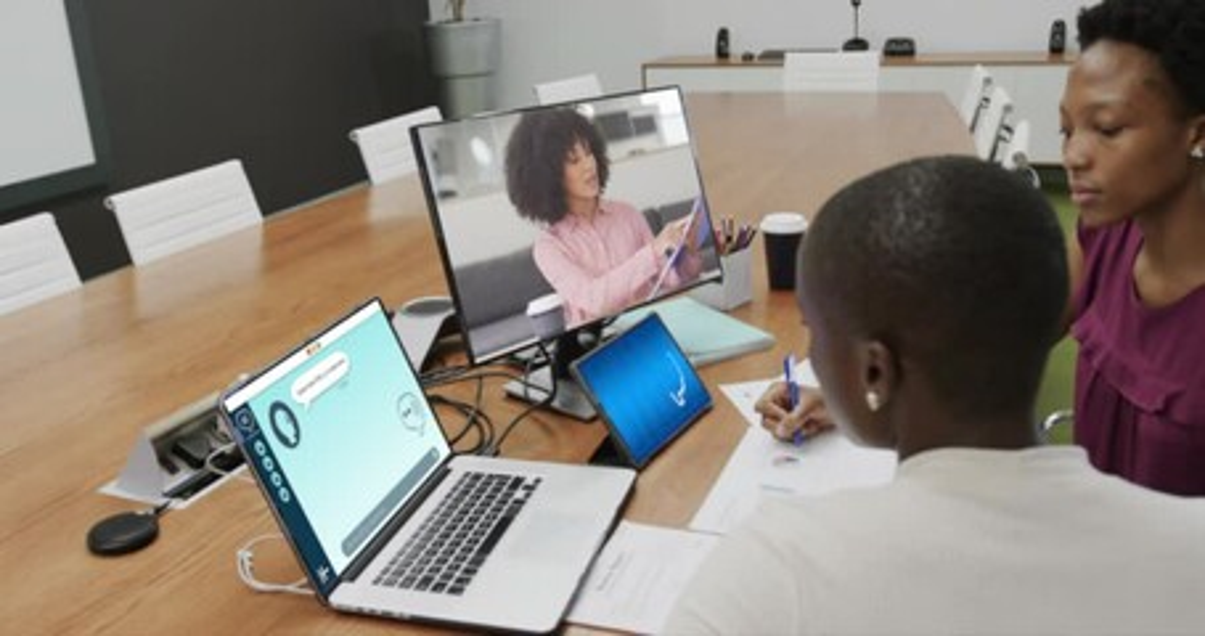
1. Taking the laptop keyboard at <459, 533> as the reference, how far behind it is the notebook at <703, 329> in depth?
0.57 metres
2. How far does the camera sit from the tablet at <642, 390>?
2.20 metres
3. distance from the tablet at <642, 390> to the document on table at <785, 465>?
0.22 metres
